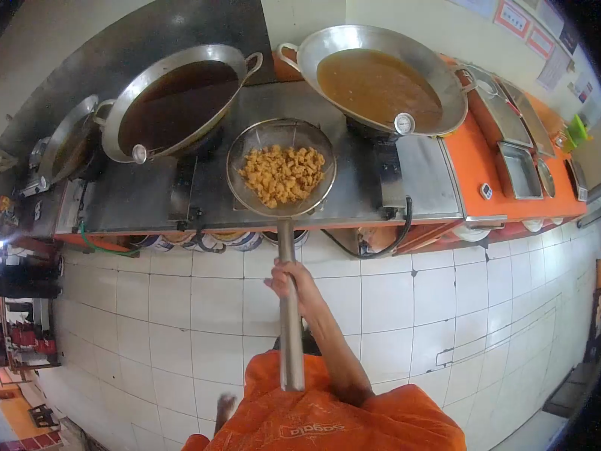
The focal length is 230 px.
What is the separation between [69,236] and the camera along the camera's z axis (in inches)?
52.44

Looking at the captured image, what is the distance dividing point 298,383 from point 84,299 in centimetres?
232.2

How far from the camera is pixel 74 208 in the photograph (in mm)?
677

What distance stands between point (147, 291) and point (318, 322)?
1.642 metres

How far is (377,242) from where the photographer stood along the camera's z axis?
1.298 m

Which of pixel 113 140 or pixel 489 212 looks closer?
pixel 113 140

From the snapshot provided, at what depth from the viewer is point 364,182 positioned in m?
0.749

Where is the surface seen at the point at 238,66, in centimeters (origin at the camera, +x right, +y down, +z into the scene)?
(-17.8, -50.0, 57.8)

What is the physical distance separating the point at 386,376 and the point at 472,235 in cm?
107.0

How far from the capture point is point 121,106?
58.0cm

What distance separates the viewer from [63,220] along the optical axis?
0.721m

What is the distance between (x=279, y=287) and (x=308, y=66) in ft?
2.013

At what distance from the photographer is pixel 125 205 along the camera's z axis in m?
0.766

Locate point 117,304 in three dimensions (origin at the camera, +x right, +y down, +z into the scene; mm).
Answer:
(-1508, 682, 1402)

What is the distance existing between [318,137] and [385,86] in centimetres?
30.3

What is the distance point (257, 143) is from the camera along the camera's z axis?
0.637m

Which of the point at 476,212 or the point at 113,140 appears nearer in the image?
the point at 113,140

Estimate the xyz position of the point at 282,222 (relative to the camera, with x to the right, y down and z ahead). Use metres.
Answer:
(-0.043, -0.007, 0.544)

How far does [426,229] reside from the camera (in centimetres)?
97.0

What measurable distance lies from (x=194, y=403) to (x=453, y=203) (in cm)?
203.3
